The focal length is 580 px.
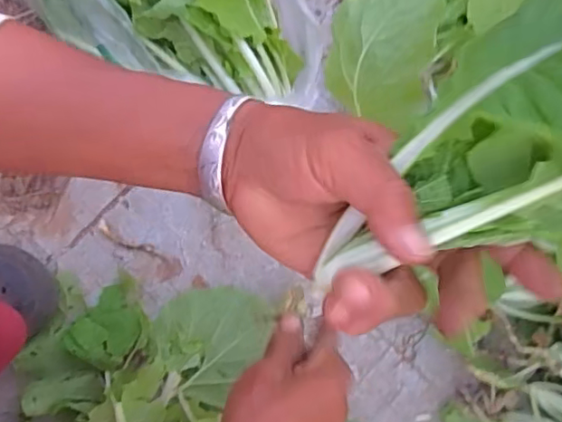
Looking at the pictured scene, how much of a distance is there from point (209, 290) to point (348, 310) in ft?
1.052

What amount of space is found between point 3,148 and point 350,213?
184mm

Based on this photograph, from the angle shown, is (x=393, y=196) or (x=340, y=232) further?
(x=340, y=232)

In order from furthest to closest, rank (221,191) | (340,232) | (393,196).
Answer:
(221,191), (340,232), (393,196)

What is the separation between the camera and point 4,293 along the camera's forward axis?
48.5 centimetres

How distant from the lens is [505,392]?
0.509 m

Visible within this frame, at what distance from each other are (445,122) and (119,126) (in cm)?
15.5

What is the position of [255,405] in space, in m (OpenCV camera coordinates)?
(-0.014, 0.108, 0.321)

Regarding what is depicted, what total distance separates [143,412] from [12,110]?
29.4cm

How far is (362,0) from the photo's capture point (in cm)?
41.9

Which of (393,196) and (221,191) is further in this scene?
(221,191)

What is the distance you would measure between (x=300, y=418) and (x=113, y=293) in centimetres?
28.2

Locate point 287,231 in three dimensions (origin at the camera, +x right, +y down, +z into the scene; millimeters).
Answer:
(3, 10, 278)

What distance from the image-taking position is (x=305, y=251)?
0.281 meters

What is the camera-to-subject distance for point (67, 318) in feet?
1.748

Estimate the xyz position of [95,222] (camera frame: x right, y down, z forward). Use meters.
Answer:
(-0.177, 0.012, 0.558)

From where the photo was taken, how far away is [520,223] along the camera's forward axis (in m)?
0.236

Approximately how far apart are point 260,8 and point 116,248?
0.849ft

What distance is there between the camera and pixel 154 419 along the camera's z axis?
488 millimetres

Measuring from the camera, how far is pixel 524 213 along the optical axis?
0.234 meters

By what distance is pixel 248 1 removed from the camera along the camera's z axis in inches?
20.37

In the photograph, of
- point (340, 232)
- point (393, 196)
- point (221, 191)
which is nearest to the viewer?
point (393, 196)
